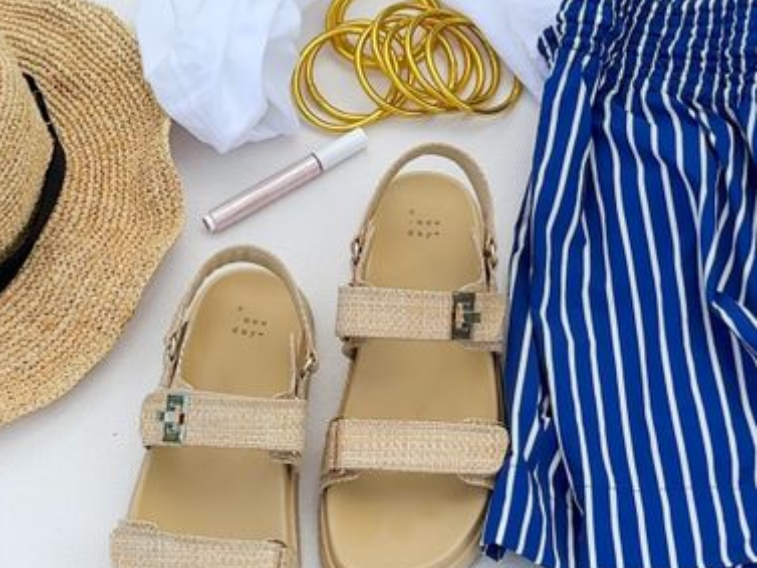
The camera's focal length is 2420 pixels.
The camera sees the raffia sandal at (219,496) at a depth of 1.39 metres.
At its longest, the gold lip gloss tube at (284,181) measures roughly 0.11 metres.
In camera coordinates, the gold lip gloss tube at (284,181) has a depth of 1.46 metres.
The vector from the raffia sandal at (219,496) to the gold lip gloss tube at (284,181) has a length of 0.20 metres.
